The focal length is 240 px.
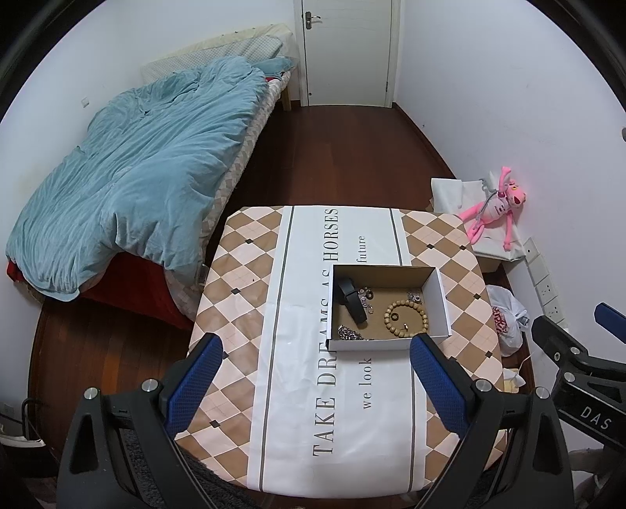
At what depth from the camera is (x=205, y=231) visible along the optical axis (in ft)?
1.822

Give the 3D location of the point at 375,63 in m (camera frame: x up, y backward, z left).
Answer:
(1.914, -1.610, -0.575)

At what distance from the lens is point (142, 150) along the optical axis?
64.4cm

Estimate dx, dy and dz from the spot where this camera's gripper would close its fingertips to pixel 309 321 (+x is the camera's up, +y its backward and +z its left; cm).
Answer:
(-5.8, -26.4, 0.8)

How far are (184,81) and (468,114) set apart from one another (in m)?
1.877

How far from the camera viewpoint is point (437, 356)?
84 millimetres

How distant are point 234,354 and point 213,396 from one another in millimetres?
82

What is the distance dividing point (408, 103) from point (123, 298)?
238.4cm

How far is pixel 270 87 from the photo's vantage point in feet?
3.848

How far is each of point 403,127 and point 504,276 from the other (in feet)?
5.178

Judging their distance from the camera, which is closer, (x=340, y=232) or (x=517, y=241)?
(x=340, y=232)

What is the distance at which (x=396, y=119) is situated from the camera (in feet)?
6.138

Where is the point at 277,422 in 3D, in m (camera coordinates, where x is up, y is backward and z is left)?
(-0.234, -0.303, 0.055)

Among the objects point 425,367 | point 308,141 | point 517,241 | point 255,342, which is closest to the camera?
point 425,367

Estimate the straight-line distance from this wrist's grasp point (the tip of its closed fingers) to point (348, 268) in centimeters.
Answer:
25.3

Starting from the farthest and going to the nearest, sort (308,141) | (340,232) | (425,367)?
(308,141)
(340,232)
(425,367)

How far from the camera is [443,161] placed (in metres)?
1.314

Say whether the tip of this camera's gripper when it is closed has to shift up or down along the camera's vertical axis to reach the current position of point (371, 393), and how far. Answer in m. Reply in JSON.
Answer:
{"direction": "down", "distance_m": 0.160}

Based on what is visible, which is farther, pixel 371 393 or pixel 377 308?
pixel 377 308

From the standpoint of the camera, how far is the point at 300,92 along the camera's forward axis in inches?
75.67

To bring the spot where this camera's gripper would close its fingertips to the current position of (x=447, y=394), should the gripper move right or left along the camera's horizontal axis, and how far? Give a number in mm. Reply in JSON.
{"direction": "right", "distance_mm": 49}

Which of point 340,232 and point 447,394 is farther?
point 340,232

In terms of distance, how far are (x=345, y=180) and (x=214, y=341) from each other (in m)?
1.336

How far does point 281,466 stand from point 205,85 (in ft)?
5.899

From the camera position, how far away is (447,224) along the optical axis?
505 mm

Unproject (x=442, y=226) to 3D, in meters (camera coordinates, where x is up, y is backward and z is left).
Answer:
(0.095, -0.504, -0.302)

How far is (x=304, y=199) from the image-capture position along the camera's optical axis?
122.6 centimetres
